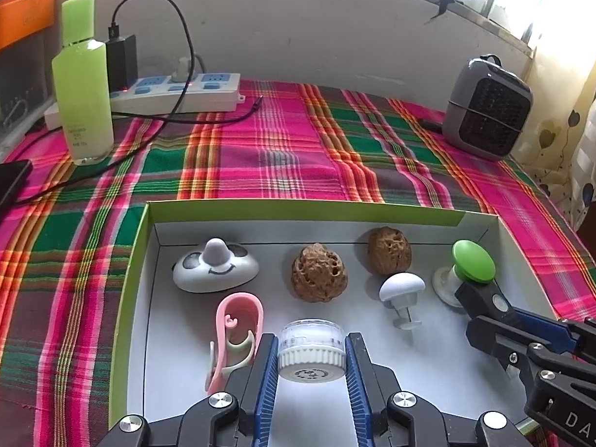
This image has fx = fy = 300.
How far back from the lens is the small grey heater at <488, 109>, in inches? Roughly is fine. 12 in
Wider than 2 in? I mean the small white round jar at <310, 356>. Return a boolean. false
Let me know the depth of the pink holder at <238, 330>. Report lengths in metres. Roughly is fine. 0.13 m
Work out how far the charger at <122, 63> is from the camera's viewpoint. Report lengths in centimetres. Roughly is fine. 23 cm
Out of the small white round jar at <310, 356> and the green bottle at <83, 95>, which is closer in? the small white round jar
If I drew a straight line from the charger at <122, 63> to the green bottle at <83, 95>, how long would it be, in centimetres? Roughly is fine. 12 cm
